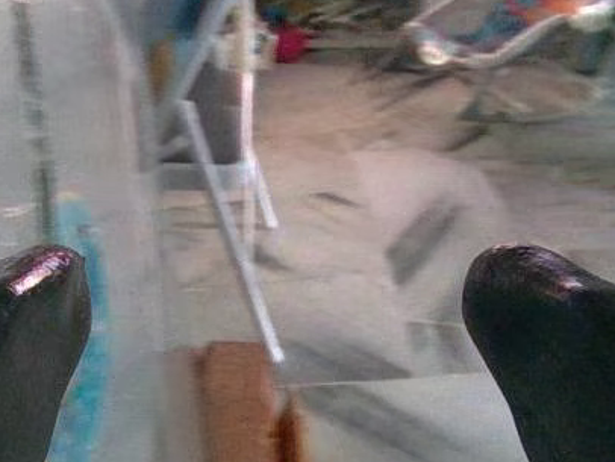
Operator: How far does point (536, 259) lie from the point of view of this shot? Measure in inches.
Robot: about 3.8 inches
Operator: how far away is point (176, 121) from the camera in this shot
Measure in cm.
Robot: about 79.7 centimeters
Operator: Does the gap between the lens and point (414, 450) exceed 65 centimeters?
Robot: yep
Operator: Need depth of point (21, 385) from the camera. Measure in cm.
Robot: about 7.0 centimeters
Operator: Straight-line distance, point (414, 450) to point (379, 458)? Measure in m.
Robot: about 0.056 meters
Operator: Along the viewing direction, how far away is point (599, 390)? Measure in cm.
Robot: about 7.5 centimeters
